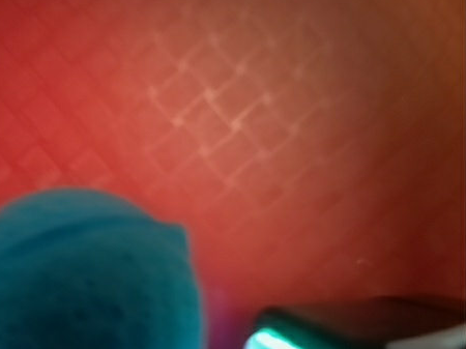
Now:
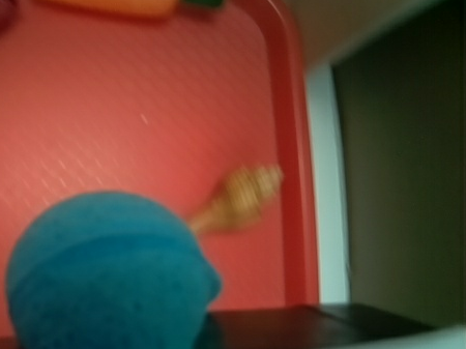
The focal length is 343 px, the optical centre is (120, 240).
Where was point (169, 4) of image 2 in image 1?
out of view
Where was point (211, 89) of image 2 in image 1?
out of view
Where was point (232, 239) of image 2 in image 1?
out of view
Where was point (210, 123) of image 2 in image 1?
out of view
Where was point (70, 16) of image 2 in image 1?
out of view
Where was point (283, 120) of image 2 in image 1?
out of view
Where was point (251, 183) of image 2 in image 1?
out of view
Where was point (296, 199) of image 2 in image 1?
out of view
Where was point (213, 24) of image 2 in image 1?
out of view
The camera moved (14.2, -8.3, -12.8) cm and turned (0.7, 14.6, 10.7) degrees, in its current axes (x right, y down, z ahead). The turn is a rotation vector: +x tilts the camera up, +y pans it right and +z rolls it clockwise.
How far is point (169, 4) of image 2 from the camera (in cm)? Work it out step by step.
Match in image 1: out of view, so can't triangulate
Depth by eye ~ 23.0 cm
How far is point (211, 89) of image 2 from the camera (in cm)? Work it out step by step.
Match in image 1: out of view, so can't triangulate
Depth by eye ~ 24.7 cm
